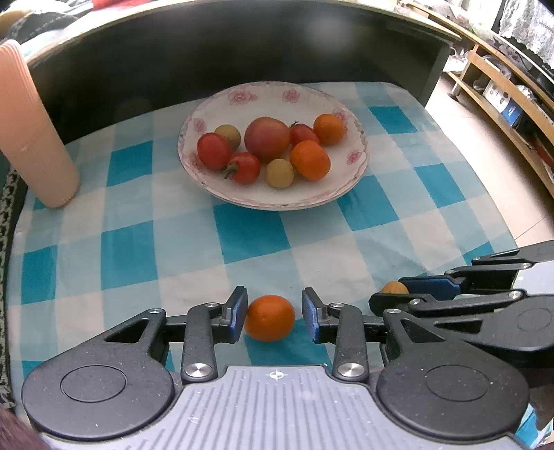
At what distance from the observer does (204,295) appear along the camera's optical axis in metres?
0.186

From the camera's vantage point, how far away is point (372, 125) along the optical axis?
289mm

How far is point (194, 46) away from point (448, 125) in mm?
1040

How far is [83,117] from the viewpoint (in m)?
0.236

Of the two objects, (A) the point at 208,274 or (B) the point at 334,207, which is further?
(B) the point at 334,207

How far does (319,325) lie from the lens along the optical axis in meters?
0.103

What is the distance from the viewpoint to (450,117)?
867mm

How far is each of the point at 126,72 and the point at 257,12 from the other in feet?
0.513

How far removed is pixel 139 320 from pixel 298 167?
0.171 m

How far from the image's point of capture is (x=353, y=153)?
0.769ft

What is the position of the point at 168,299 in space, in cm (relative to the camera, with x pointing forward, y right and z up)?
(18.2, -8.2, -5.0)

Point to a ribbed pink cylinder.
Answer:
(35, 138)

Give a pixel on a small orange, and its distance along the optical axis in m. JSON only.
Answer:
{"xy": [269, 317], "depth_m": 0.138}

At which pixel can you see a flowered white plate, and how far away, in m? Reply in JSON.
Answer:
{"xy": [277, 204], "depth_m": 0.188}

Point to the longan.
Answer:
(395,287)

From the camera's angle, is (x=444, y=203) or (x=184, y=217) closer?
(x=184, y=217)

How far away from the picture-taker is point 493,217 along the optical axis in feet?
0.778

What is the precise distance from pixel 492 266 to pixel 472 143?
103.1 centimetres

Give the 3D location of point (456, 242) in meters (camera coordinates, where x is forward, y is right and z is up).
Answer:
(0.219, 0.185, -0.008)

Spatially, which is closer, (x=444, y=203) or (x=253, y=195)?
(x=253, y=195)

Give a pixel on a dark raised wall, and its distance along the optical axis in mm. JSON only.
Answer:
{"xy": [242, 52], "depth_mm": 243}

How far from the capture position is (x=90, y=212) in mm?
210
